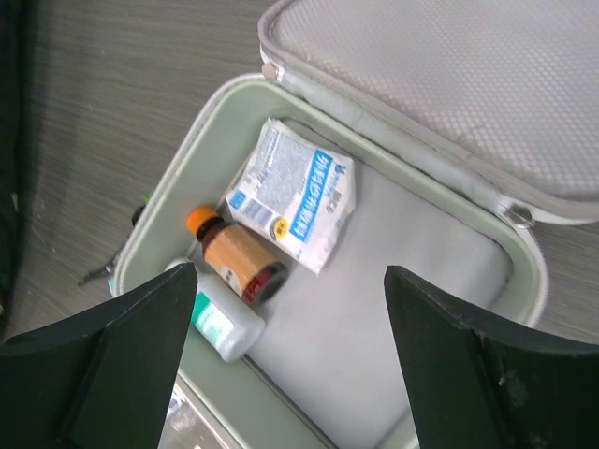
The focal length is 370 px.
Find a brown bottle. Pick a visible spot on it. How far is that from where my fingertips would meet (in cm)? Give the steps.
Where the fingertips would meet: pixel (289, 272), depth ≈ 14.9 cm
Brown bottle: pixel (253, 271), depth ≈ 29.1 cm
Forward = object depth − fingertip depth = 29.1 − 14.9 = 14.2 cm
Right of the fingertips ≈ -3.0 cm
Down from the fingertips ≈ 1.6 cm
Distance = √(forward² + right² + down²) = √(14.2² + (-3.0)² + 1.6²) = 14.6 cm
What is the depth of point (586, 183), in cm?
17.4
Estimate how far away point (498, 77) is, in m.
0.20
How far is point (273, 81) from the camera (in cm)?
25.5
